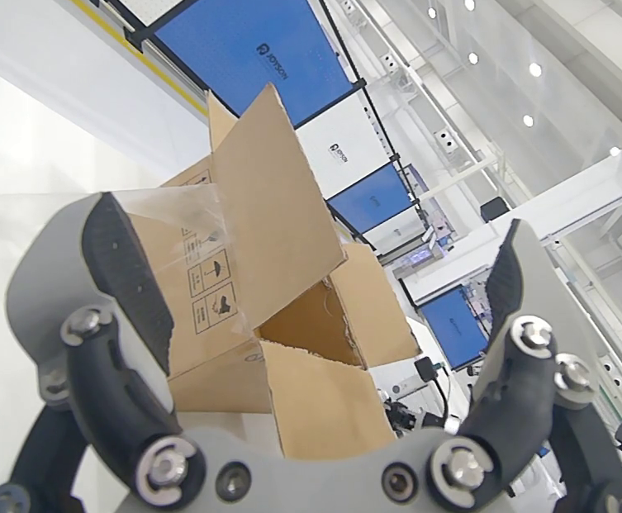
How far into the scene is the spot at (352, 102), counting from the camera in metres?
3.50
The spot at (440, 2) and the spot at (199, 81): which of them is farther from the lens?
spot at (440, 2)
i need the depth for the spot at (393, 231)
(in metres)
6.54
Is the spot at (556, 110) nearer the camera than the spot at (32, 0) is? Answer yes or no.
no
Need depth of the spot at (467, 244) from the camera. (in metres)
7.80
